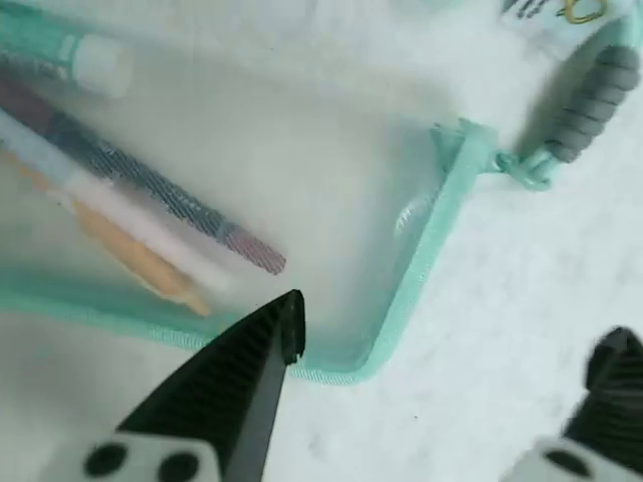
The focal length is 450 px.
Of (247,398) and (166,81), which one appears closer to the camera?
(247,398)

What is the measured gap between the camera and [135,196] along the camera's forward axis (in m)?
0.188

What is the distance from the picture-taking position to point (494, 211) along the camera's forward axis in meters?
0.188

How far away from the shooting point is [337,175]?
18.4cm

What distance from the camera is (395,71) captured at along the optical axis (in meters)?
0.168

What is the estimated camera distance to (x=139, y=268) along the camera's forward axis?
194 millimetres

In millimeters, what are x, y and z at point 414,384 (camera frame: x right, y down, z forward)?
(41, 71, 224)

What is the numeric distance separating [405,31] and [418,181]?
56mm

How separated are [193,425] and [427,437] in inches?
7.25

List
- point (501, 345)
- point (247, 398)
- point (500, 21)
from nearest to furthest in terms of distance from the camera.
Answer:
point (247, 398)
point (500, 21)
point (501, 345)

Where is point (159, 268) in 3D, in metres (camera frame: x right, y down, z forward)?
(-0.074, 0.012, 0.195)

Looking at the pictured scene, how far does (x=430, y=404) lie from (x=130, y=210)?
0.169 m

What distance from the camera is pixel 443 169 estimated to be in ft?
0.599

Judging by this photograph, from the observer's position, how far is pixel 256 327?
11.7cm

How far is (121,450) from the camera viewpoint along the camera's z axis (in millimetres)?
72

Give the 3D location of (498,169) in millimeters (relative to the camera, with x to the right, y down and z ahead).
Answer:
(68, -29, 183)

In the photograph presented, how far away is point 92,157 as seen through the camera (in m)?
0.182

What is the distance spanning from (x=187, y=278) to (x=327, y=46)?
114 mm

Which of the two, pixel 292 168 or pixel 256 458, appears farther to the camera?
pixel 292 168

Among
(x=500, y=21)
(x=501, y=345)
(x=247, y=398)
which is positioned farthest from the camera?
(x=501, y=345)

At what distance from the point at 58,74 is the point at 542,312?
0.733 feet
